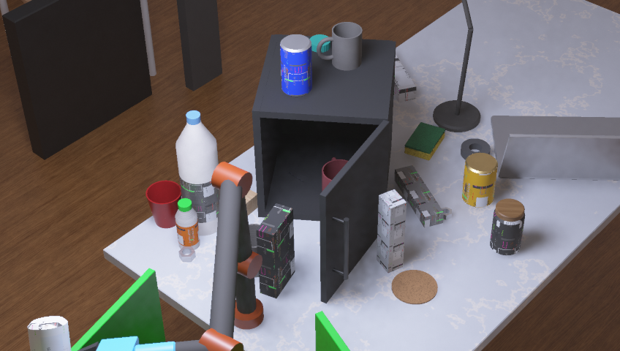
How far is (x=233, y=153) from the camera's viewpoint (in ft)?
12.404

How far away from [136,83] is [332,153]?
1407 millimetres

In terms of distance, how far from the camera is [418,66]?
302.8 cm

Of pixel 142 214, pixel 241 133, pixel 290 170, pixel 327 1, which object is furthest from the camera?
pixel 327 1

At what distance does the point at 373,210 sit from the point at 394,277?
152 mm

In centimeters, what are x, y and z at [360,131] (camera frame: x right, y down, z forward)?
(12.3, -10.8, 275.9)

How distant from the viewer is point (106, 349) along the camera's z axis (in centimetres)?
180.3

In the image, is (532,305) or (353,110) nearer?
(353,110)

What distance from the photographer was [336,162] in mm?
2583

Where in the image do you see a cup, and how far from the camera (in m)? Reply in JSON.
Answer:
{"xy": [164, 202], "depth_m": 2.586}

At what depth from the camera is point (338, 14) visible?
442.0 cm

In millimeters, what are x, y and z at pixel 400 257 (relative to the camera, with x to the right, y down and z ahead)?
(195, 178, 2434)

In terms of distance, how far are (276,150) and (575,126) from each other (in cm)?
75.0

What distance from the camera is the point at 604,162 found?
2.582 m

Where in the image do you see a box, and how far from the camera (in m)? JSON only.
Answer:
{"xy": [419, 196], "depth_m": 2.582}

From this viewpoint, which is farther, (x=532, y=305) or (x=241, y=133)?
(x=241, y=133)

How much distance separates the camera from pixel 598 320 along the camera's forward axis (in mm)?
3197

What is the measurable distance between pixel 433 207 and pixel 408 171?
0.443 feet

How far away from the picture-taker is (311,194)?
2620 millimetres
